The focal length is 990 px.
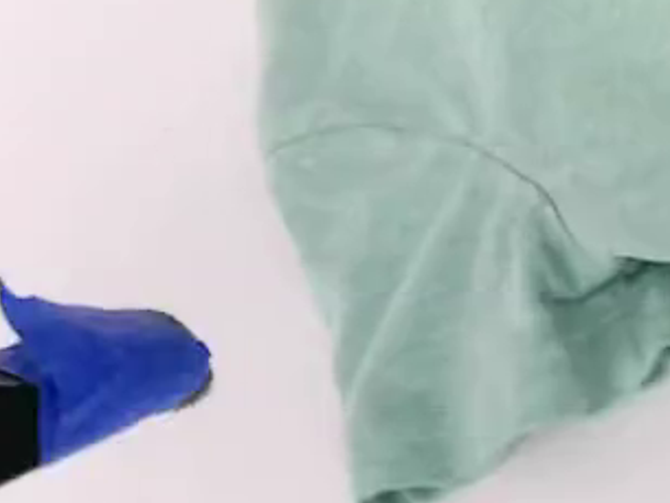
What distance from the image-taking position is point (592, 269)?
26.0cm

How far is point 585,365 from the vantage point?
0.258m

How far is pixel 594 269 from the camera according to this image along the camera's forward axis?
26.0 centimetres

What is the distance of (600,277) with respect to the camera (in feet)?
0.852

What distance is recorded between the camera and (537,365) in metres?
0.256

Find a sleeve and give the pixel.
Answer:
(464, 317)
